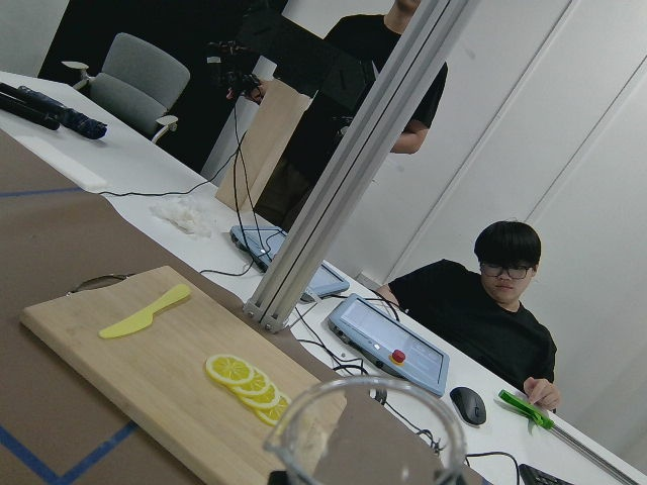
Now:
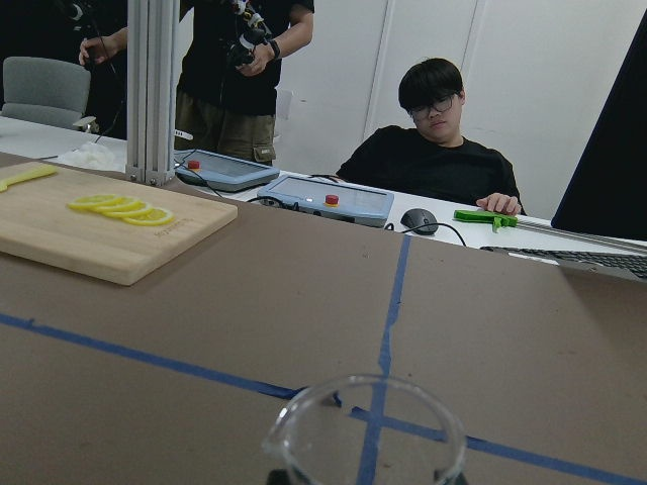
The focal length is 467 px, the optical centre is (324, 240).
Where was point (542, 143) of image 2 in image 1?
[577, 311]
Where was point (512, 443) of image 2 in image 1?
out of view
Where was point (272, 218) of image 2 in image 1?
[368, 416]
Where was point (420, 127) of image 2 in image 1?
[485, 281]
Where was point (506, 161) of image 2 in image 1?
[553, 344]
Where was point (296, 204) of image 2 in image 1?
[363, 346]
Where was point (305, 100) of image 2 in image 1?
[375, 180]
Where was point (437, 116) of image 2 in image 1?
[507, 280]
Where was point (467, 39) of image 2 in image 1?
[546, 191]
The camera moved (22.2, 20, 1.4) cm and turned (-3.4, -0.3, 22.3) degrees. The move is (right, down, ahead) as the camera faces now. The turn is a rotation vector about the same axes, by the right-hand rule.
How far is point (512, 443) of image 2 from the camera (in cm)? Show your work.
In image 1: out of view, so can't triangulate
Depth by eye ≈ 30.9 cm
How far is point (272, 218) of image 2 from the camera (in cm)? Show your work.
In image 1: (368, 416)
Lens distortion: small
Without the rotation = (368, 416) rotated by (3.4, 0.3, -22.3) degrees = (427, 356)
Shift in x = 427 − 272 = 155 px
Pixels from centre = 427 − 324 = 103 px
Depth = (focal length × move right − pixels from centre × move ahead) ÷ shift = (467 × 22.2 − 103 × 1.4) ÷ 155 = (10367.4 − 144.2) ÷ 155 = 10223.2 ÷ 155 = 66.0 cm
